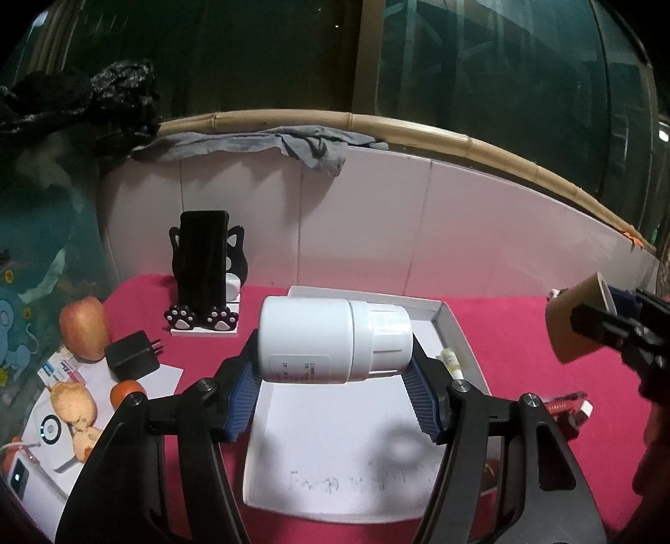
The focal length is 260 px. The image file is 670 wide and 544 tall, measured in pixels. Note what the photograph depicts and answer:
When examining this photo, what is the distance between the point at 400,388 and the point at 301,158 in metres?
0.33

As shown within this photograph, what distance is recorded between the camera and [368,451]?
21.1cm

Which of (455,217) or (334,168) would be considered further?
(455,217)

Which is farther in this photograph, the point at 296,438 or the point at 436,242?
the point at 436,242

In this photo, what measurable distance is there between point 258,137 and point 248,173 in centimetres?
5.4

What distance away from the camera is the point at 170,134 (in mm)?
293

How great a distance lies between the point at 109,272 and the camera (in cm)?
37.1

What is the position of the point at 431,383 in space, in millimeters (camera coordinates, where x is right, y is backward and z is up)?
(34, -76, -37)

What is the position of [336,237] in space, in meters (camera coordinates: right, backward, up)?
(0.007, -0.402, 0.058)

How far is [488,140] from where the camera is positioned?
51.4cm

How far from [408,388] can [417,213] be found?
1.138 feet

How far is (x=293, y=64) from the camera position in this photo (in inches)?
15.45

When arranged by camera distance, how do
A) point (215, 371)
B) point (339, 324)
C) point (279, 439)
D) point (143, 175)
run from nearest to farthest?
point (339, 324)
point (279, 439)
point (215, 371)
point (143, 175)

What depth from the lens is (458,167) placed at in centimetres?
35.7

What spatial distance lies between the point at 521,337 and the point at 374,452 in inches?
13.99

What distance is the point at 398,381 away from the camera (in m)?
0.29

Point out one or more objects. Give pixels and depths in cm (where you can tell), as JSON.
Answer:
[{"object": "red apple", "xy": [82, 322]}, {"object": "bamboo rail", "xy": [418, 130], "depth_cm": 35.3}, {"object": "white tiled wall", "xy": [418, 226], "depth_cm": 40.2}, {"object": "small orange fruit", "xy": [126, 392]}, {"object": "ribbed screw cap", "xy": [392, 340], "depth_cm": 9.2}, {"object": "black phone", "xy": [203, 257], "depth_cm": 32.1}]

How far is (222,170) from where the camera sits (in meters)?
0.34
